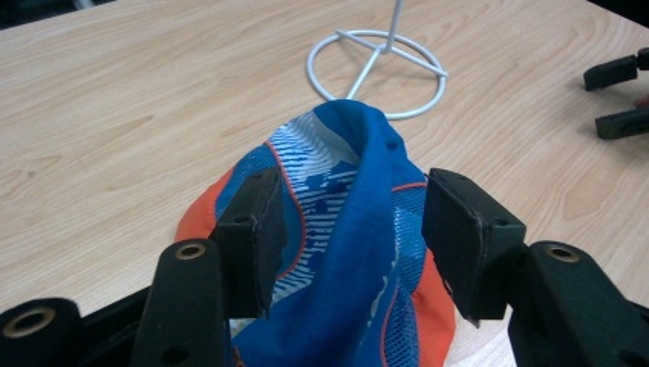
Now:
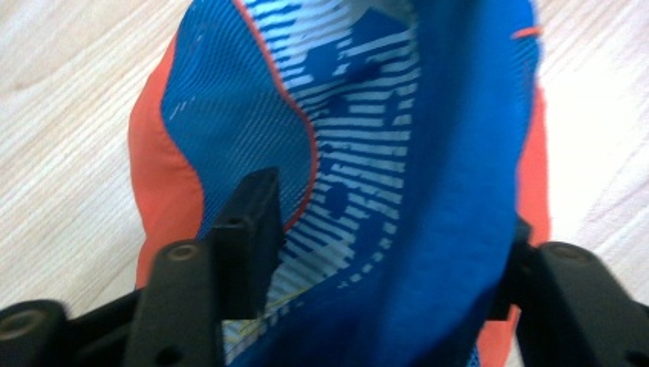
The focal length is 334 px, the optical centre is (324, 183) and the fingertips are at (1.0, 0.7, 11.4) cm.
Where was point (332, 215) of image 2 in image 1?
[310, 270]
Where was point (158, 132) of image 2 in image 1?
[209, 214]
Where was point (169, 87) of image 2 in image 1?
[223, 191]
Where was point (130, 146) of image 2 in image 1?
[183, 224]
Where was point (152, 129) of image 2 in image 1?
[205, 211]
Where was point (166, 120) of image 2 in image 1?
[216, 208]
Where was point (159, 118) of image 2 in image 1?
[213, 206]
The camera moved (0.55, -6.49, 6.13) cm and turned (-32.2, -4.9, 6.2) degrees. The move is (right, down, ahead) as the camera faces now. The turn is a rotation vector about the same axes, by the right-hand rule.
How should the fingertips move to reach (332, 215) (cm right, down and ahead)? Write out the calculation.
Match in image 1: (310, 270)
Lens distortion: small
Corrected for the turn = (310, 270) rotated by (32.2, 4.9, -6.2) degrees = (338, 77)
Shift in y = 77 - 215 = -138 px
Pixels from centre = 77 - 183 = -106 px
Depth = (focal length × move down - pixels from centre × move ahead) / shift = (334 × (-6.49) - (-106) × 6.13) / (-138) = (-2167.66 - (-649.78)) / (-138) = -1517.88 / (-138) = 11.0 cm
Right of the camera = (x - centre x) × depth / focal length = (332 - 324) × 11.0 / 334 = 0.3 cm
Down from the camera = (y - centre y) × depth / focal length = (215 - 183) × 11.0 / 334 = 1.1 cm
Offset = (right, down, depth) - fingertips = (0.3, 1.1, 11.0) - (1.0, 0.7, 11.4) = (-0.7, 0.4, -0.4) cm
Between the fingers? yes
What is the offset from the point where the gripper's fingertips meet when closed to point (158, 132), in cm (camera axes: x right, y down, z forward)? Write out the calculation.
Match in image 1: (209, 214)
Lens distortion: small
Corrected for the turn = (209, 214) rotated by (32.2, 4.9, -6.2) degrees = (224, 28)
Shift in y = 28 - 132 = -104 px
Pixels from centre = 28 - 183 = -155 px
Depth = (focal length × move down - pixels from centre × move ahead) / shift = (334 × (-6.49) - (-155) × 6.13) / (-104) = (-2167.66 - (-950.15)) / (-104) = -1217.51 / (-104) = 11.7 cm
Right of the camera = (x - centre x) × depth / focal length = (158 - 324) × 11.7 / 334 = -5.8 cm
Down from the camera = (y - centre y) × depth / focal length = (132 - 183) × 11.7 / 334 = -1.8 cm
Offset = (right, down, depth) - fingertips = (-5.8, -1.8, 11.7) - (1.0, 0.7, 11.4) = (-6.8, -2.5, 0.3) cm
Between the fingers? no
